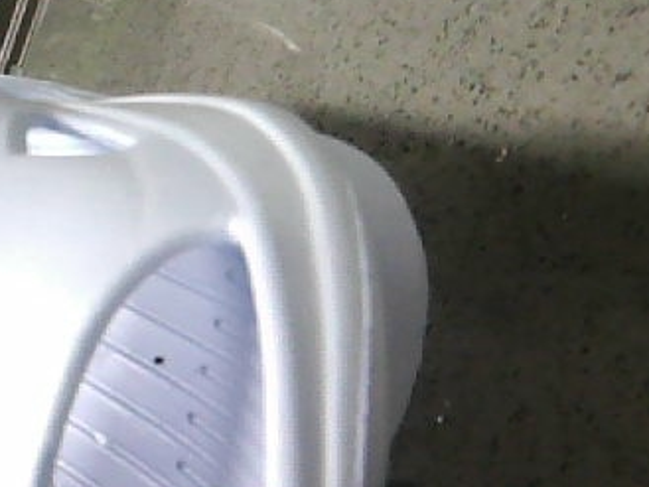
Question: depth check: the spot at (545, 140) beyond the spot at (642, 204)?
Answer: Yes.

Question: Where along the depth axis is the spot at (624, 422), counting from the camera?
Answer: 19.3 centimetres.

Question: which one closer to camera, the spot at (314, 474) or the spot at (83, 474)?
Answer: The spot at (314, 474).

